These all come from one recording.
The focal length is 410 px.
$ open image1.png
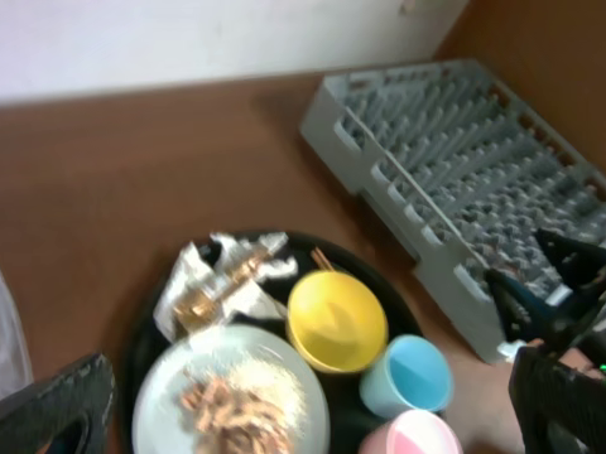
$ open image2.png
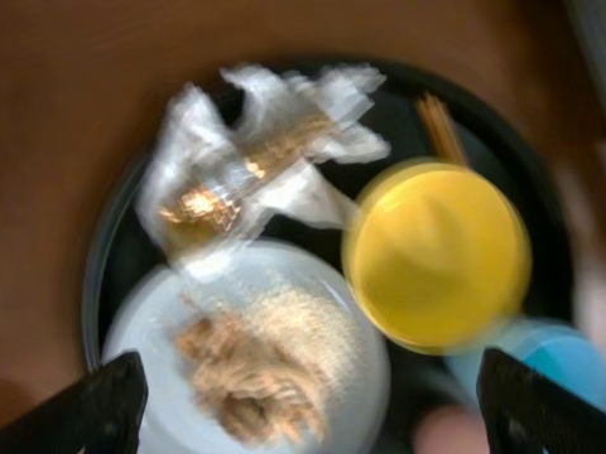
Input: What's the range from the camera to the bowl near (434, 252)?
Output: 31.1 centimetres
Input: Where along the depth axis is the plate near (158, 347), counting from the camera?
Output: 28.0 centimetres
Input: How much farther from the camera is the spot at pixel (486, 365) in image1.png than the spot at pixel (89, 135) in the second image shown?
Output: 27.4 centimetres
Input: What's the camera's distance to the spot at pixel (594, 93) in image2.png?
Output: 33.0 centimetres
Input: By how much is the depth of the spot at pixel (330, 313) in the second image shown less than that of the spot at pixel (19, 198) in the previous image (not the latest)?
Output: 17.4 centimetres
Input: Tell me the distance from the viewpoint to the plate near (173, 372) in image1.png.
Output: 40.2 centimetres
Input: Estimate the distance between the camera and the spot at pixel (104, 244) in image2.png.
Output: 27.2 centimetres
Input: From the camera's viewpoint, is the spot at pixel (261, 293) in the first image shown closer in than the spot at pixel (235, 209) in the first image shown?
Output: yep
